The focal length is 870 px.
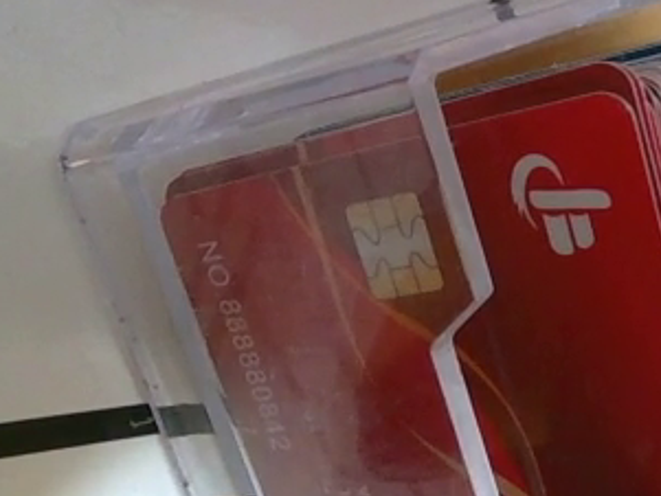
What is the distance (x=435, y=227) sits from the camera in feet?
0.267

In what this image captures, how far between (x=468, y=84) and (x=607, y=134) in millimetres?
18

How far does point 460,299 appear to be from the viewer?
0.083m

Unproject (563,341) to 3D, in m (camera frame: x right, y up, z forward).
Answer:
(0.023, -0.009, 0.083)

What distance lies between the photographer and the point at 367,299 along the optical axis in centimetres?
8.6

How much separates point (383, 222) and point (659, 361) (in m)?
0.030

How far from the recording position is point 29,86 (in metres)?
0.103

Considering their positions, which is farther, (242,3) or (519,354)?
(242,3)

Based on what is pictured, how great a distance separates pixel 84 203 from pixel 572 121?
0.059 meters

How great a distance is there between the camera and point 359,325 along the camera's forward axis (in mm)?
87

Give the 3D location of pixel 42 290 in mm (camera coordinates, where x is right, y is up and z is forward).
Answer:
(-33, -5, 104)

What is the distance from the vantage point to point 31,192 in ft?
0.340

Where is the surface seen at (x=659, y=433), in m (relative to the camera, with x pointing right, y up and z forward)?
(0.032, -0.018, 0.082)

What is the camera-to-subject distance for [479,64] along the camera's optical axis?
9.2 centimetres

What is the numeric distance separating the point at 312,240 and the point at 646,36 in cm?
4.4

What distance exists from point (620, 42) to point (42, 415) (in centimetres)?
7.8

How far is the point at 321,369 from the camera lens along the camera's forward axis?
0.091 metres

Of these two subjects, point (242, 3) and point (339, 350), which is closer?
point (339, 350)

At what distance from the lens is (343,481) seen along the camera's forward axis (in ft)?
0.307

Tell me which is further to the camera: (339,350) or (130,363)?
(130,363)
